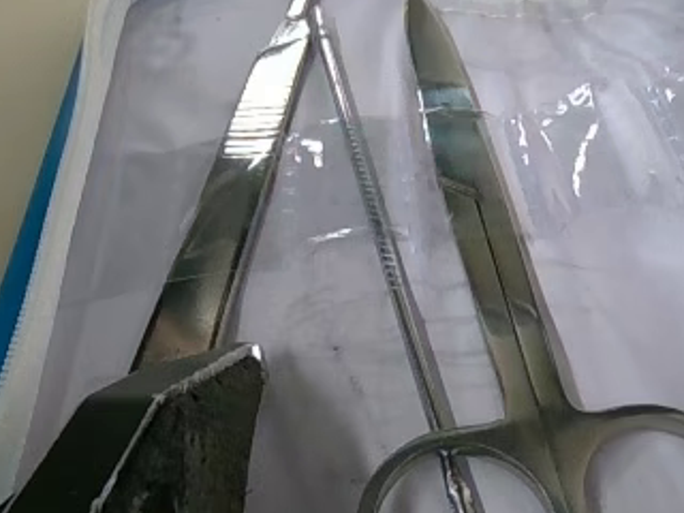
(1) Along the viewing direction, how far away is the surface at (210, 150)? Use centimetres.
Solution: 14.1 cm
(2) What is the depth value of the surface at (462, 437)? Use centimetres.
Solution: 9.9 cm
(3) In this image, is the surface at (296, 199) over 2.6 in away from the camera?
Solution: Yep
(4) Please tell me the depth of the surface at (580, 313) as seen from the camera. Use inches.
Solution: 4.3 in
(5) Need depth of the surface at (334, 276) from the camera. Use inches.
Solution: 4.8 in
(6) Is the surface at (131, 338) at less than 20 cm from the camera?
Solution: Yep
